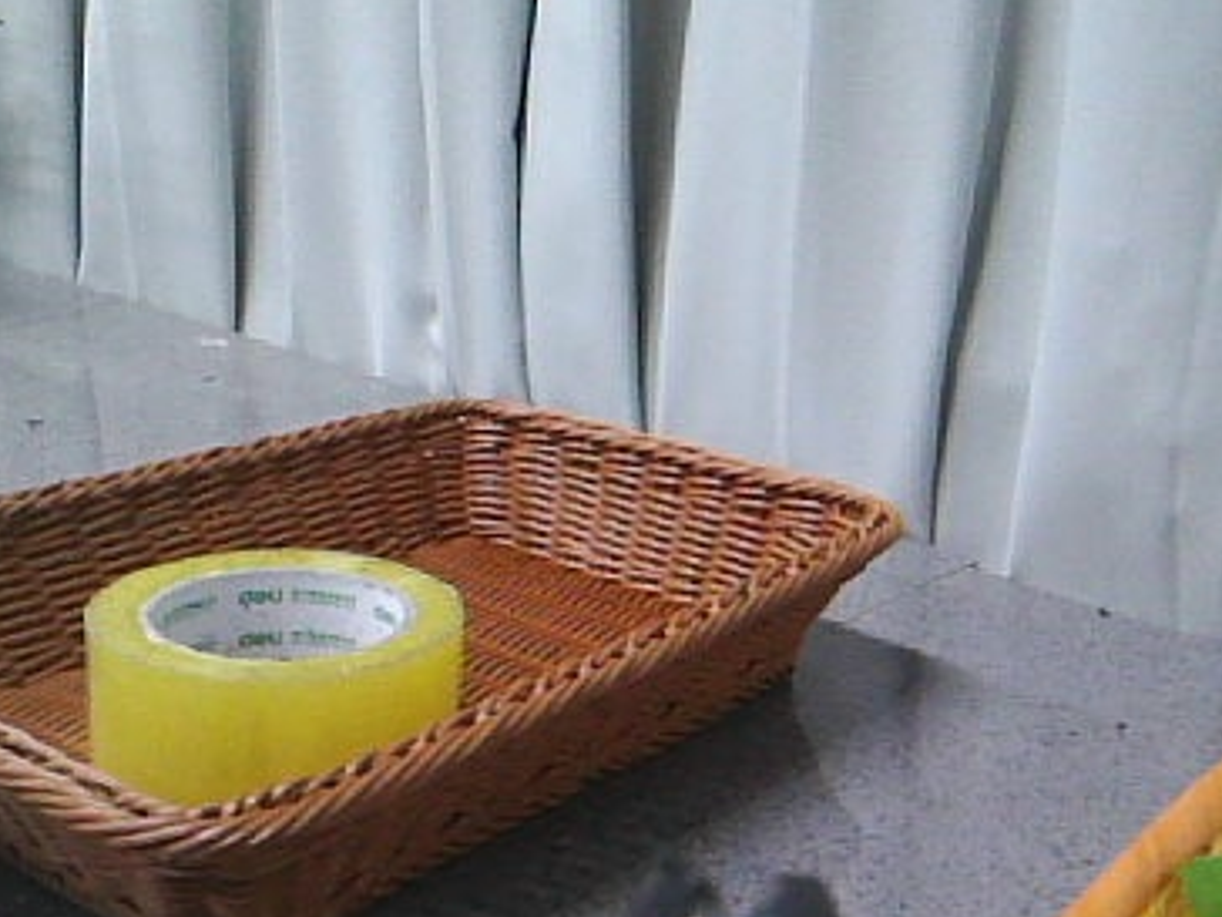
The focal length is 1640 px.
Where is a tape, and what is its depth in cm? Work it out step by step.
Location: (260, 666)
Edge pixels: (87, 695), (462, 642)
Size in pixels = √((462 − 87)² + (695 − 642)²) = 379 px
Real size ≈ 10.6 cm
Depth = focal length × real size / size in pixels = 1640 × 10.6 / 379 = 45.9 cm
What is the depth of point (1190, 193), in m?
0.65
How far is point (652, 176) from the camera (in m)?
0.85
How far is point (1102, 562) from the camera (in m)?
0.72
